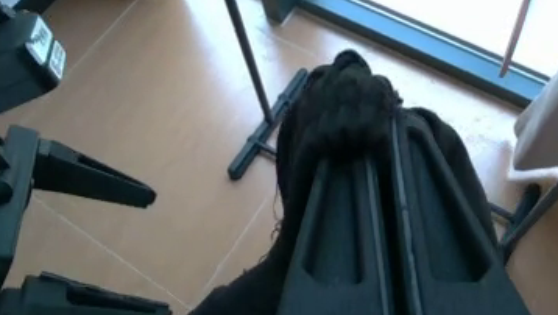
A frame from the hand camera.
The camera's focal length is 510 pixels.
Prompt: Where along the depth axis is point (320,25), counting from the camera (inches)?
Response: 67.2 in

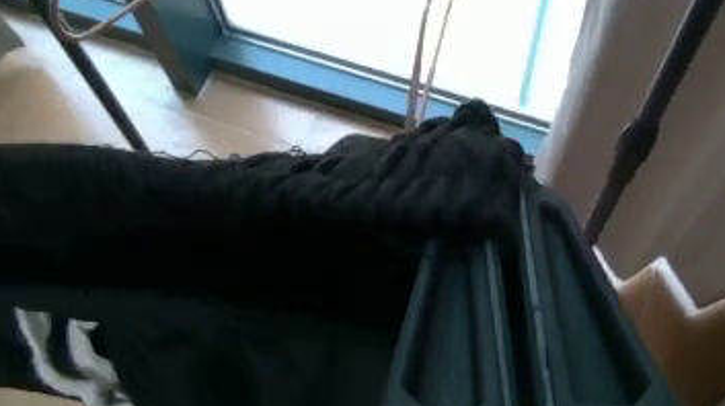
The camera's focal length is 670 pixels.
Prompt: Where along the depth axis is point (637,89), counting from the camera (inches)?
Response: 31.7 in

